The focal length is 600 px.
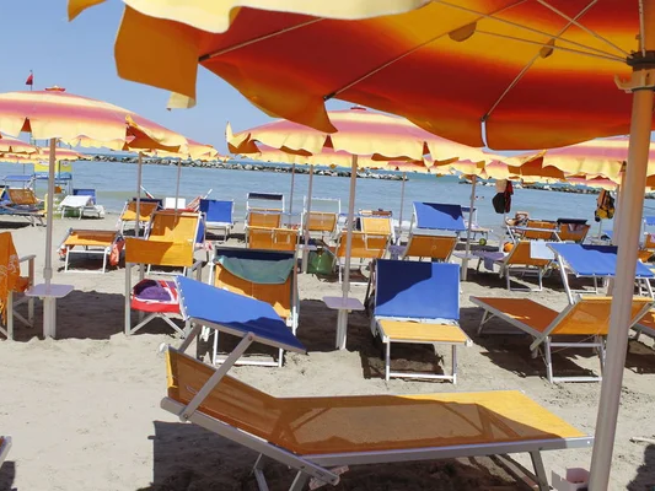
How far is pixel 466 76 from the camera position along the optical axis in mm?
3160

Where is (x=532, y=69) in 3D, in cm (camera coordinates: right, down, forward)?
(106, -91, 313)

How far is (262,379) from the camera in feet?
16.0

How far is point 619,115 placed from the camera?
11.7ft

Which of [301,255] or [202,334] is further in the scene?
[301,255]

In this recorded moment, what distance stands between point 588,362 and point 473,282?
161 inches

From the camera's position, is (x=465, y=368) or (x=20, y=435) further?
(x=465, y=368)

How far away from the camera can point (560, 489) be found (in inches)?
103

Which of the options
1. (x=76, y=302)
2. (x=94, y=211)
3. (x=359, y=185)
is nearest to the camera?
(x=76, y=302)

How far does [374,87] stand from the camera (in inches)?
125

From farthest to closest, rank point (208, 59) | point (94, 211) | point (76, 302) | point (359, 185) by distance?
point (359, 185) > point (94, 211) > point (76, 302) > point (208, 59)

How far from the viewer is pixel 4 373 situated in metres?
4.57

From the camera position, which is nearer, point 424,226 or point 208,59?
point 208,59

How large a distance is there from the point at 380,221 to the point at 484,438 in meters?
9.08

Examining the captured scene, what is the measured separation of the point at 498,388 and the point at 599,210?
7.58m

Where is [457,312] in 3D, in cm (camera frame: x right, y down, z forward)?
(125, 65, 580)

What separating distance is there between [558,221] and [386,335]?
993 cm

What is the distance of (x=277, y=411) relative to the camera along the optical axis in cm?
321

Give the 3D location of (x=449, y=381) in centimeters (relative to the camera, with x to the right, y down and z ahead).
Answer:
(105, 117, 519)

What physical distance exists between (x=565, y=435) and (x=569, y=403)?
202cm

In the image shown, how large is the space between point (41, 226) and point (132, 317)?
947 cm

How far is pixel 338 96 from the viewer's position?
3070 mm

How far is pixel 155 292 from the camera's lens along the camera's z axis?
18.9ft
